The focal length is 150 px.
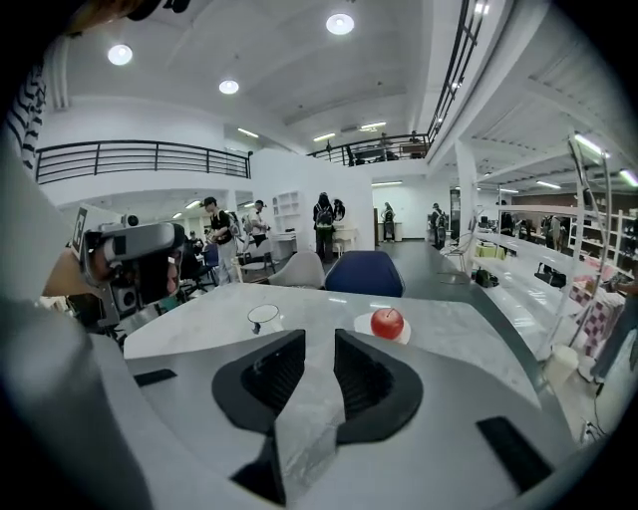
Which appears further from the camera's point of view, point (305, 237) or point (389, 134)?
point (389, 134)

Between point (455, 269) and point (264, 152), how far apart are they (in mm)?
5956

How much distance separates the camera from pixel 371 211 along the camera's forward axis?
11.595ft

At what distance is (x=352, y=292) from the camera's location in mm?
822

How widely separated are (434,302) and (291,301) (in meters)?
0.53

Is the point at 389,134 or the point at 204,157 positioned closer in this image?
the point at 204,157

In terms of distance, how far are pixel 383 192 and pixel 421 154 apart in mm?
1937

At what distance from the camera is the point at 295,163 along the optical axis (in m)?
3.83

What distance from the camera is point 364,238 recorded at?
3.75 m

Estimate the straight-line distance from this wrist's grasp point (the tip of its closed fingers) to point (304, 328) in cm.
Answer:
34.7

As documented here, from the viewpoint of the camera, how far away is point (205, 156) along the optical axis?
3310 millimetres

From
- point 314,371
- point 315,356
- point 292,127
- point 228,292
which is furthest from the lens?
point 292,127

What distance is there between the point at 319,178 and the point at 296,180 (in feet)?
2.26

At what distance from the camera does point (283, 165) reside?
13.058 ft

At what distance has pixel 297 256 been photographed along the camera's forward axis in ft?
3.90

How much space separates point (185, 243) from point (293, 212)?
110.63 inches

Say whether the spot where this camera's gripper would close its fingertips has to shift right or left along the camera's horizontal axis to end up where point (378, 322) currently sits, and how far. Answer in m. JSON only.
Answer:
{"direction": "right", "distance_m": 0.141}

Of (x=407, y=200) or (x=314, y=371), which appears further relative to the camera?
(x=407, y=200)

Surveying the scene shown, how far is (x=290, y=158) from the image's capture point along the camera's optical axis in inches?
151.41

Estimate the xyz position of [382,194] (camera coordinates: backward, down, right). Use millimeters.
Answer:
(-5366, -2414, 2404)

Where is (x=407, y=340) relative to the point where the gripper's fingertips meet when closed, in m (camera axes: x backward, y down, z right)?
(-0.201, 0.149, 0.217)

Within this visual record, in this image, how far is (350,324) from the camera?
0.41m

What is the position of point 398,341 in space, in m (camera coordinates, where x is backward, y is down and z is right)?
(-0.314, 0.205, 0.189)

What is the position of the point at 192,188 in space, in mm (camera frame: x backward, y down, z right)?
(-3095, -1813, -3389)

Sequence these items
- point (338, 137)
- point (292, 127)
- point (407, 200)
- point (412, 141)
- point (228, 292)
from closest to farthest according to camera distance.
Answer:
point (228, 292) < point (412, 141) < point (407, 200) < point (292, 127) < point (338, 137)

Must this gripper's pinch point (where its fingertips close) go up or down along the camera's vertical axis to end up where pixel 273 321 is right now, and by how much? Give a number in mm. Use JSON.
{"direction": "down", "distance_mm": 95}

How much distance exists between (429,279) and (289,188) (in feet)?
13.30
